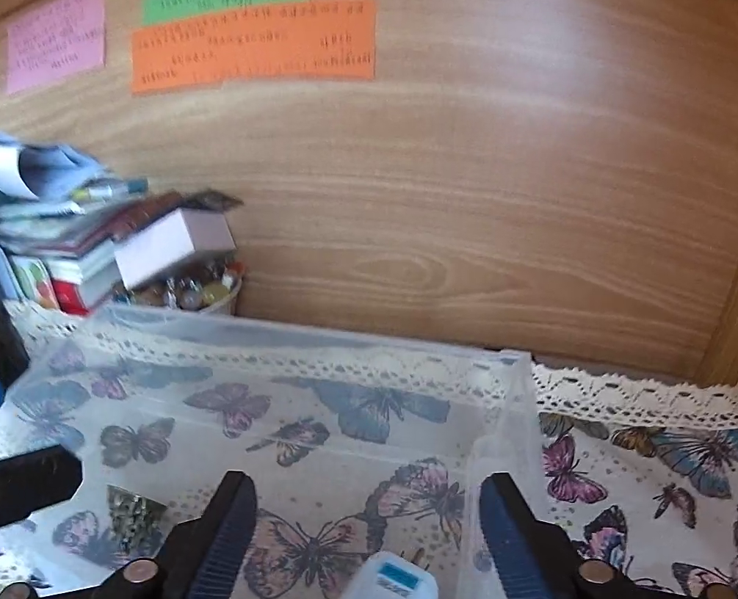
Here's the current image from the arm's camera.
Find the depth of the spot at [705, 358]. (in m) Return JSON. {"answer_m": 0.325}
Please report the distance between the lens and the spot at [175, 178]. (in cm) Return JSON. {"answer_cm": 36.0}
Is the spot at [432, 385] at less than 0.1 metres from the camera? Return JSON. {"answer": false}
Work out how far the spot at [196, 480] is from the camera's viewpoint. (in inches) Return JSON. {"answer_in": 8.8}
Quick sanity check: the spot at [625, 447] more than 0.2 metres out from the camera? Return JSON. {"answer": true}
